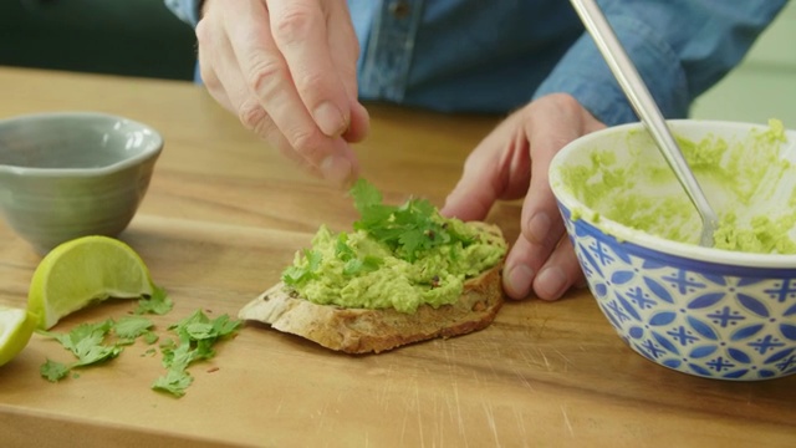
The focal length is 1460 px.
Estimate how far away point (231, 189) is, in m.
0.871
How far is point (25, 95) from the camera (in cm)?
104.3
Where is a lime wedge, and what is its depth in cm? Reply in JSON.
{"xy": [85, 278], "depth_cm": 72.3}
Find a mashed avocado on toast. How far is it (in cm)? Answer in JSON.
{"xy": [387, 280], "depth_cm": 70.4}
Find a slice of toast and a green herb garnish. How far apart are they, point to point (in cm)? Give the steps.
Slice of toast: at (379, 320), depth: about 69.7 cm
Green herb garnish: at (402, 223), depth: about 73.1 cm
Gap across the image: about 4.7 cm
Depth gap = 73.1 - 69.7 = 3.4 cm
Distance = sqrt(gap across the image^2 + depth gap^2) = sqrt(4.7^2 + 3.4^2) = 5.8 cm
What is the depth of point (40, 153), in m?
0.796
